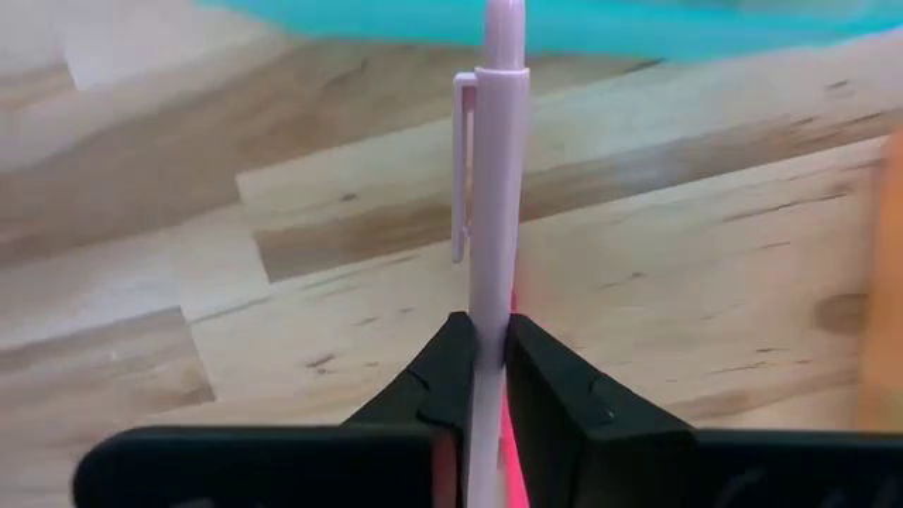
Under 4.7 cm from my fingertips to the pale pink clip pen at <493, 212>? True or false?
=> true
